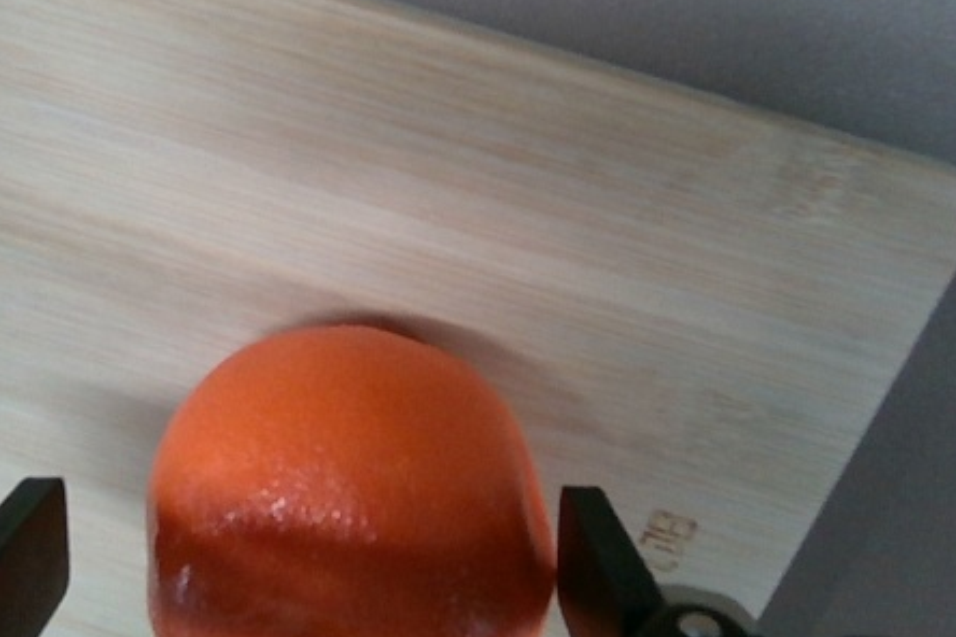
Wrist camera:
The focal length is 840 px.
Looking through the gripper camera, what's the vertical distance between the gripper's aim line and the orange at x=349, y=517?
You need 1.8 centimeters up.
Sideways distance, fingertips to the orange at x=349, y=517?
Estimate: 0.8 centimeters right.
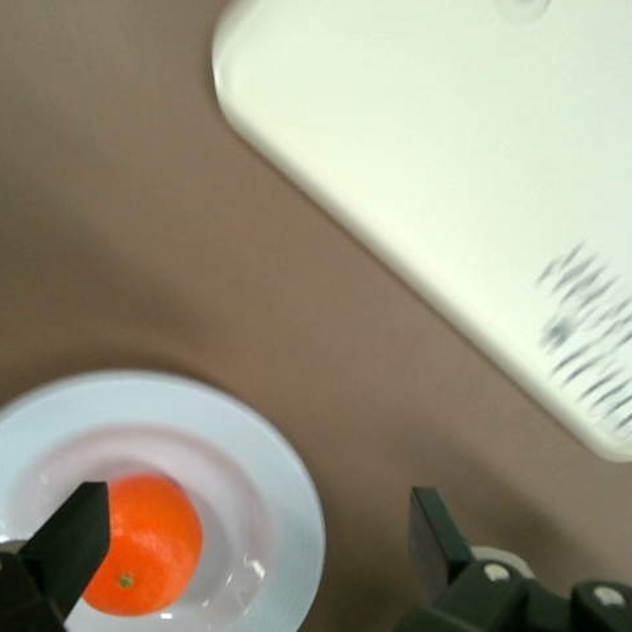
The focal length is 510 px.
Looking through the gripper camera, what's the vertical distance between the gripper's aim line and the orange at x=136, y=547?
You need 6.1 centimeters down.
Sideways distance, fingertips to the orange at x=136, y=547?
Estimate: 7.0 centimeters left.
